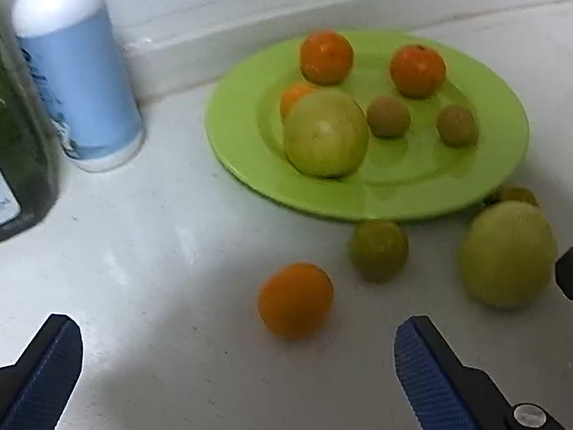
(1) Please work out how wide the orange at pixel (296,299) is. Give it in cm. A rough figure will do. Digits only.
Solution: 3
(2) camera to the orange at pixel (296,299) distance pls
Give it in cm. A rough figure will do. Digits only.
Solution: 19
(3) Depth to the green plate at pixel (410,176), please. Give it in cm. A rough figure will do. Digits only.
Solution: 26
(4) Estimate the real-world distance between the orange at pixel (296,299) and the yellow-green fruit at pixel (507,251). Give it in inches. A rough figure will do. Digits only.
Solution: 4
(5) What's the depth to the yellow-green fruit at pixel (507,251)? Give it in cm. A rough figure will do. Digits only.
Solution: 18
